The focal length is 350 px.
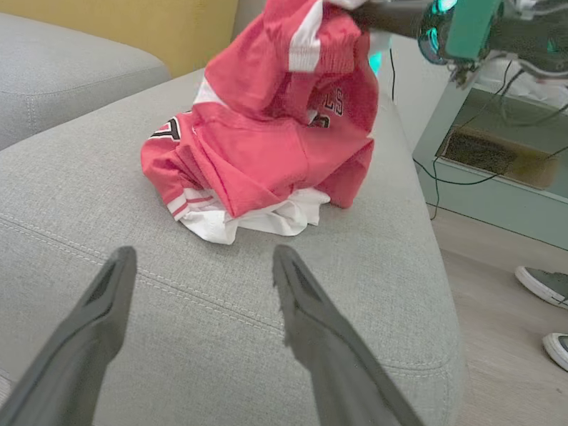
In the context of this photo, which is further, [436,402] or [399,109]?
[399,109]

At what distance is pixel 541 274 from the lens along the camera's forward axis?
106.3 centimetres

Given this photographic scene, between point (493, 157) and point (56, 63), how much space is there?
139.9 centimetres

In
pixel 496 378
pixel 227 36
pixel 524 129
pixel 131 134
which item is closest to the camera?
pixel 131 134

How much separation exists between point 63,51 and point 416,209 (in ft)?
2.530

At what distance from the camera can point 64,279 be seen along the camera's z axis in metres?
0.270

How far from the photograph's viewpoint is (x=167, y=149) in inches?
11.91

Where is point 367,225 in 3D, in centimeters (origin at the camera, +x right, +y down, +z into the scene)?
(8.3, 1.3, 38.0)

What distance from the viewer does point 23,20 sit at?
869mm

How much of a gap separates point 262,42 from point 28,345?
0.364 meters

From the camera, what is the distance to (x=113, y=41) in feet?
3.013

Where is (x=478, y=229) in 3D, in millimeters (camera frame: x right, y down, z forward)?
(645, 56, 1312)

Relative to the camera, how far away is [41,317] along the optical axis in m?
0.284

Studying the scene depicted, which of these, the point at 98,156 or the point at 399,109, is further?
the point at 399,109

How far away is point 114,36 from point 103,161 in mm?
869

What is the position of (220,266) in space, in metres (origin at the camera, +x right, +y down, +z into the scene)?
(-0.053, 0.044, 0.285)

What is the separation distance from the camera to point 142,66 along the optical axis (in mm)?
824

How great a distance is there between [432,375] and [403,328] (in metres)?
0.040

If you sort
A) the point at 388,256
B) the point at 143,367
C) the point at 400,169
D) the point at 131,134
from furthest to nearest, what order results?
the point at 400,169, the point at 131,134, the point at 388,256, the point at 143,367

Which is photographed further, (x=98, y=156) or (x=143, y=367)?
(x=98, y=156)

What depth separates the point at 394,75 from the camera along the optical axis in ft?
4.401

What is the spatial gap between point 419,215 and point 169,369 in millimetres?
335

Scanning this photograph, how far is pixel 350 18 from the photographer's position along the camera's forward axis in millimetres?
270
